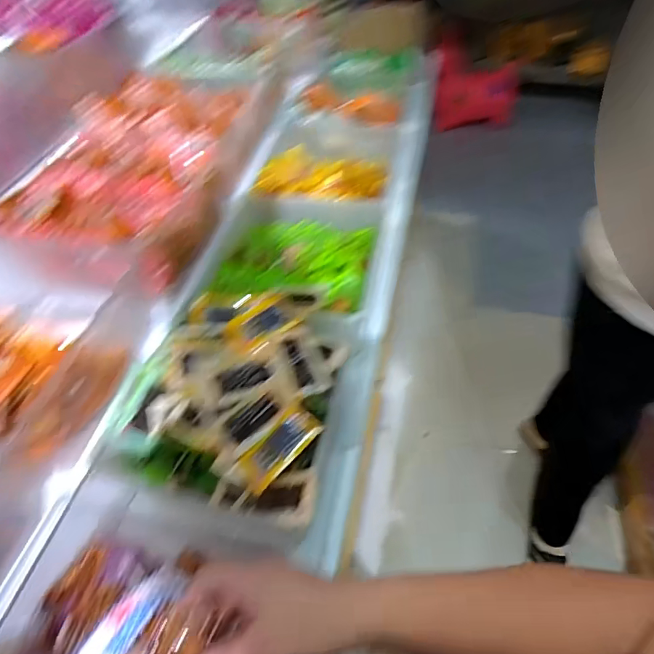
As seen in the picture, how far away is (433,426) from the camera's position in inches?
53.88

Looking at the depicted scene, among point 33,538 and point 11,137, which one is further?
point 11,137

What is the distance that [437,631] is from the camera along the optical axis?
28.8 centimetres

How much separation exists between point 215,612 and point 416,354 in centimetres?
140.1

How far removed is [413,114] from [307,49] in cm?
38.1

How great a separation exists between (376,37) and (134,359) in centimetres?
128.1

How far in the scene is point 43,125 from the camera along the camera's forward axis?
2.672 feet

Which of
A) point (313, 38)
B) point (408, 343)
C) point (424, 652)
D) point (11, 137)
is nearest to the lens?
point (424, 652)

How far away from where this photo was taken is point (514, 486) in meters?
1.319

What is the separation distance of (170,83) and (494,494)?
132.5 cm

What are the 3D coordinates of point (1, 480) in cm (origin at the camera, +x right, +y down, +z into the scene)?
(-33.5, 15.8, 47.2)

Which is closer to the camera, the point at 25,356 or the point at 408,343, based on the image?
the point at 25,356

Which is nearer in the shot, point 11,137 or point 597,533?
point 11,137

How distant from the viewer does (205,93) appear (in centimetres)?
96.9

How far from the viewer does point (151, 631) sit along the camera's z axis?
0.283m

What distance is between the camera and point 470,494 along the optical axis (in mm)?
1306

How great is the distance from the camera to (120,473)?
0.643m

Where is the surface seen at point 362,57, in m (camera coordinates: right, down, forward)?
(0.110, -0.822, 1.397)

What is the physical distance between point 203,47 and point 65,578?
1224 mm

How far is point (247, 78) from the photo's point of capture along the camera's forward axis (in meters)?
1.011

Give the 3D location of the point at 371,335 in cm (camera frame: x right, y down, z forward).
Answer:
(8.1, 1.5, 83.4)

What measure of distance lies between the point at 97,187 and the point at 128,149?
0.355ft

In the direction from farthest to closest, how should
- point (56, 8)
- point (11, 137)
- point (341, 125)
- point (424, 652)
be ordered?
1. point (341, 125)
2. point (56, 8)
3. point (11, 137)
4. point (424, 652)
